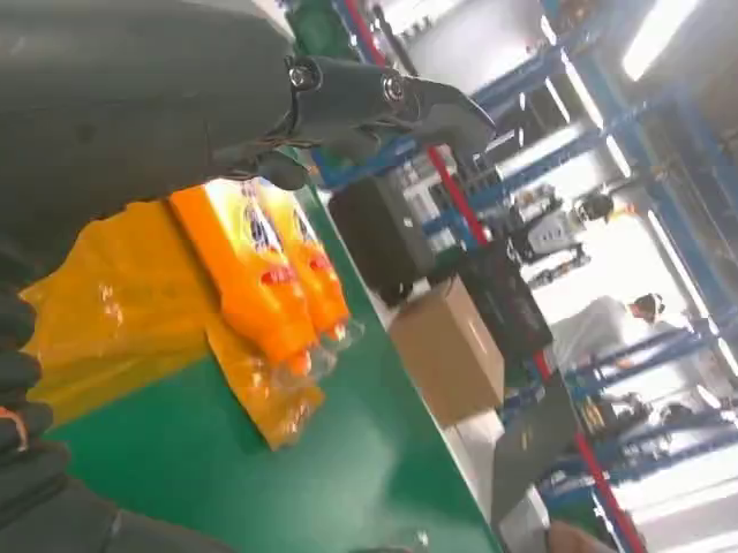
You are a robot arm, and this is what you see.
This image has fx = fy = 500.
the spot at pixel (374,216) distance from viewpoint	95.8 centimeters.
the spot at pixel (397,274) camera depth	97.0 centimeters.
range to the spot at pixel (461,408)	91.1 centimeters.
